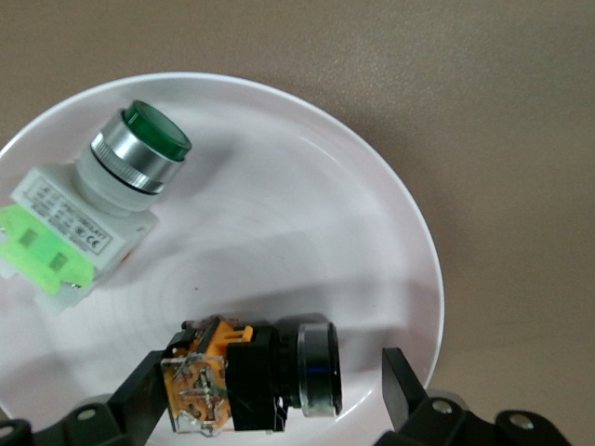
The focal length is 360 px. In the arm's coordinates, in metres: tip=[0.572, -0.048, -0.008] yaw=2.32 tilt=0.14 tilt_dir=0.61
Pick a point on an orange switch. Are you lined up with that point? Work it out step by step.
Orange switch: at (250, 376)
Going straight down, the gripper lands at: (275, 355)
Error right in the picture: about -0.007 m
Error up in the picture: about 0.010 m, ignoring height (the point only appears below the landing spot because of the viewpoint)
Picture right, in the arm's axes = (cos(yaw), sin(yaw)) = (cos(2.32), sin(2.32)) = (-0.681, 0.732)
Picture up, in the arm's axes = (-sin(yaw), cos(yaw)) = (-0.732, -0.681)
Move = error right * picture right + error up * picture up = -0.007 * (-0.681, 0.732) + 0.010 * (-0.732, -0.681) = (-0.003, -0.012) m
Goal = tip + move = (0.572, -0.048) + (-0.003, -0.012) = (0.569, -0.060) m
Length of the move = sqrt((-0.003)^2 + (-0.012)^2) = 0.012 m
Lined up (within 0.02 m)? 0.012 < 0.02, so yes
